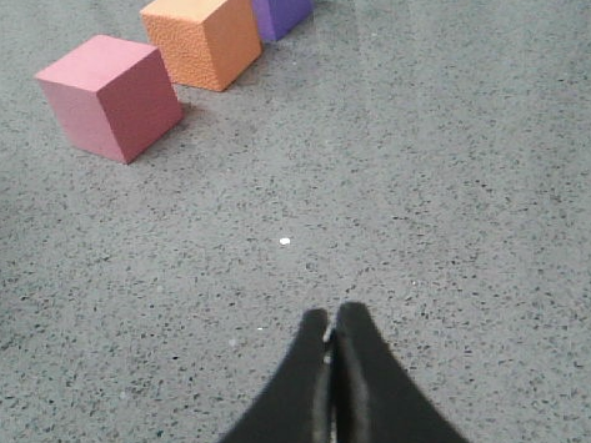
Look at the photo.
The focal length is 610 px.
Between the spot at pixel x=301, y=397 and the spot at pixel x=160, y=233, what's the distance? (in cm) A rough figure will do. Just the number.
30
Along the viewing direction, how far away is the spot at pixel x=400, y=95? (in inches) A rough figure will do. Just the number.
17
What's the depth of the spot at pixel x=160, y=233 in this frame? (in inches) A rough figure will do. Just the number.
15
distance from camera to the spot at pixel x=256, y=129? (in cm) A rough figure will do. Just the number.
44
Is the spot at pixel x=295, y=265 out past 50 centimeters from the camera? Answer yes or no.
No
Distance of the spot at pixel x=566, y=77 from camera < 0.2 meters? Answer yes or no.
No
